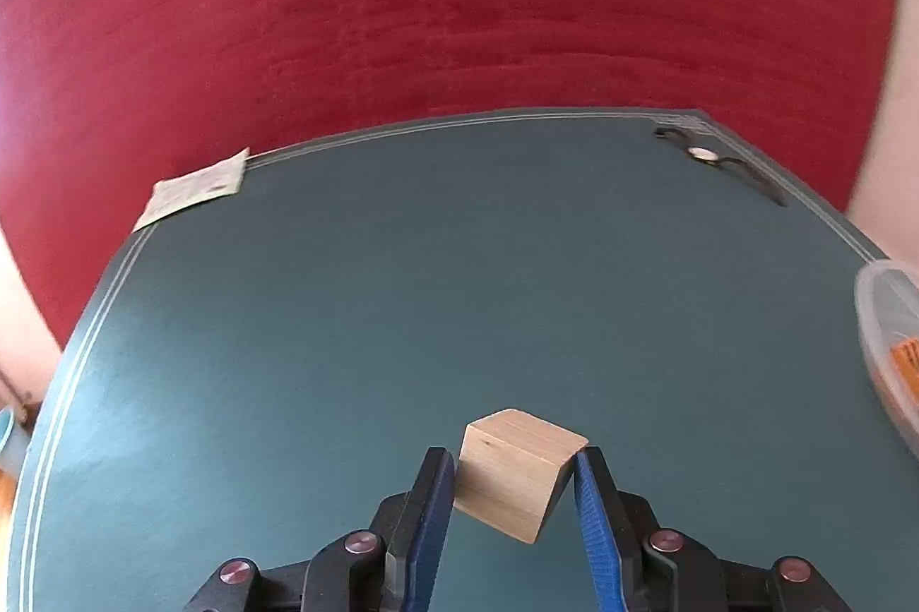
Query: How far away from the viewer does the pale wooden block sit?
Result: roughly 0.112 m
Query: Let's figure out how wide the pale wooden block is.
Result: roughly 0.030 m
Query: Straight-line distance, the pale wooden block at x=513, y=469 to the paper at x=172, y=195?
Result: roughly 0.520 m
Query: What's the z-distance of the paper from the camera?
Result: roughly 0.367 m
